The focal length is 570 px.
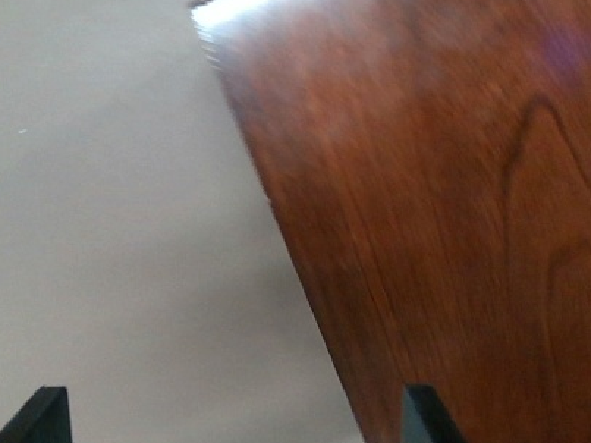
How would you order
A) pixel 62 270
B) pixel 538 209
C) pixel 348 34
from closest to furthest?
pixel 348 34, pixel 538 209, pixel 62 270

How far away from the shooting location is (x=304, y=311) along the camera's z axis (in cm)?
55.4

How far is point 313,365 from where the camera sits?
0.568m

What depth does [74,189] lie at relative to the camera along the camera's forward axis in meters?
0.514

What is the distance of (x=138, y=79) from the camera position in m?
0.496

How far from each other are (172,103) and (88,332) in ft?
0.782

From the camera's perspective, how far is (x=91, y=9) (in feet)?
1.572

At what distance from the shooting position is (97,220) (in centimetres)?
52.2

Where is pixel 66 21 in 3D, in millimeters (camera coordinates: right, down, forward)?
(-200, -176, 479)

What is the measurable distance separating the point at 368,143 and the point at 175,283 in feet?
0.962

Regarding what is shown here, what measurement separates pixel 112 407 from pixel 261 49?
42.1cm

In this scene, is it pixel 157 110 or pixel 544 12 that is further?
pixel 157 110

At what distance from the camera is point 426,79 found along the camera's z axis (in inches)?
12.14

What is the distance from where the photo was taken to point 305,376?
57.0 centimetres

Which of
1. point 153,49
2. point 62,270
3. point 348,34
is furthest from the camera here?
point 62,270

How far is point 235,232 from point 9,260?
8.63 inches

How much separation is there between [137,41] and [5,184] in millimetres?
181

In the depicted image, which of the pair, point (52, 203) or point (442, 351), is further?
point (52, 203)

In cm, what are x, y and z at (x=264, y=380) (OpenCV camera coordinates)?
(-3.1, 15.9, 56.9)

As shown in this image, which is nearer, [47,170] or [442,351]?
[442,351]

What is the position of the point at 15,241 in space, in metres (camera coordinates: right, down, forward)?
(-0.267, 0.019, 0.521)

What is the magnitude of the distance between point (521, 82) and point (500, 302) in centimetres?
12.6

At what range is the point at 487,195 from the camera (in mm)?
326
